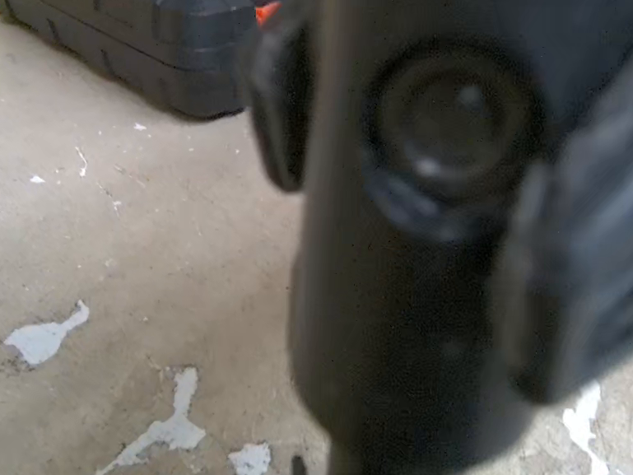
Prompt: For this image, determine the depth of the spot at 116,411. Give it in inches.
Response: 8.2 inches

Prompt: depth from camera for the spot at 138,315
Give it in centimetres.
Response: 24.3 centimetres

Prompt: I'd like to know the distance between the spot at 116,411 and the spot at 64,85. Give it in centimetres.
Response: 26.6 centimetres

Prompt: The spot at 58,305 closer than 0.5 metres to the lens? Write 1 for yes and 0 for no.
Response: 1

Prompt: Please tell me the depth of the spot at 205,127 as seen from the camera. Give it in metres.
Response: 0.367 metres

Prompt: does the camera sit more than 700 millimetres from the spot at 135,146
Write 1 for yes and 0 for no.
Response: 0

